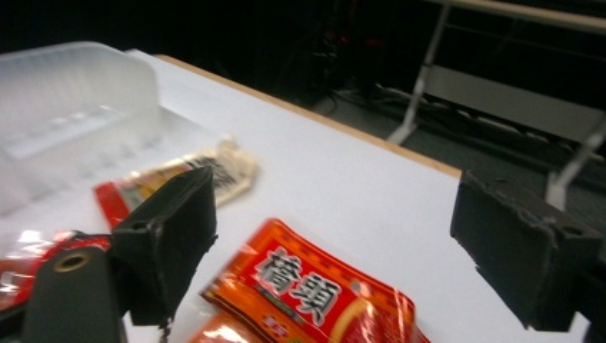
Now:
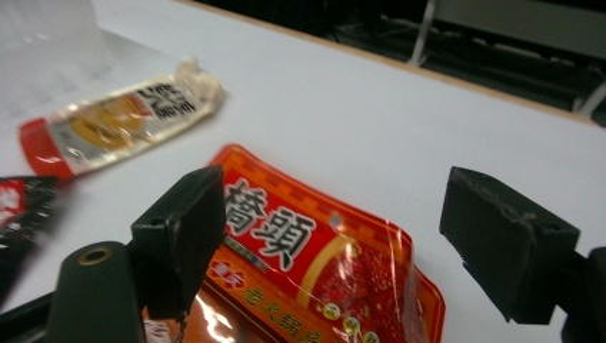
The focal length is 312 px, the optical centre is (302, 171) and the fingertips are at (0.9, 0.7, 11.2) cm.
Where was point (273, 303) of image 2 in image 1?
out of view
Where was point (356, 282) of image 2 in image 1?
[373, 337]
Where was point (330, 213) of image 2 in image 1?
[352, 280]
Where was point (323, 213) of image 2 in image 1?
[346, 280]
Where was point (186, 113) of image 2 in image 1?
[228, 185]
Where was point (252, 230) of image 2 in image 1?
[290, 291]
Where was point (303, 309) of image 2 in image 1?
out of view
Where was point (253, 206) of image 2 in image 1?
[290, 271]
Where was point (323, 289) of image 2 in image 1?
[348, 341]
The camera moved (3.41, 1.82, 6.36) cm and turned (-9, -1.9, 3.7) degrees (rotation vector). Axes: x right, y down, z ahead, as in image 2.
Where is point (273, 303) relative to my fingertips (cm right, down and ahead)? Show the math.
In image 1: out of view, so can't triangulate
Depth ≈ 15.5 cm
Right of the camera = (x - centre x) * depth / focal length = (273 - 302) * 15.5 / 312 = -1.4 cm
Down from the camera = (y - centre y) * depth / focal length = (303 - 171) * 15.5 / 312 = 6.6 cm
Offset = (right, down, depth) - fingertips = (-1.4, 6.6, 15.5) - (0.9, 0.7, 11.2) = (-2.3, 5.9, 4.3) cm
If I closed now, would that point be between the fingertips? no
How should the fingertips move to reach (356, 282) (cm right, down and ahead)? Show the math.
In image 1: (373, 337)
Lens distortion: small
With the camera's turn undone = (373, 337) rotated by (9, 1.9, -3.7) degrees = (387, 275)
Shift in x = 387 - 356 = 31 px
Pixels from centre = 387 - 302 = 85 px
Depth = (focal length * move right - pixels from centre * move ahead) / shift = (312 * 3.41 - 85 * 6.36) / 31 = (1063.92 - 540.6) / 31 = 523.32 / 31 = 16.9 cm
Right of the camera = (x - centre x) * depth / focal length = (356 - 302) * 16.9 / 312 = 2.9 cm
Down from the camera = (y - centre y) * depth / focal length = (282 - 171) * 16.9 / 312 = 6.0 cm
Offset = (right, down, depth) - fingertips = (2.9, 6.0, 16.9) - (0.9, 0.7, 11.2) = (2.0, 5.3, 5.7) cm
If I closed now, would that point be between the fingertips? no
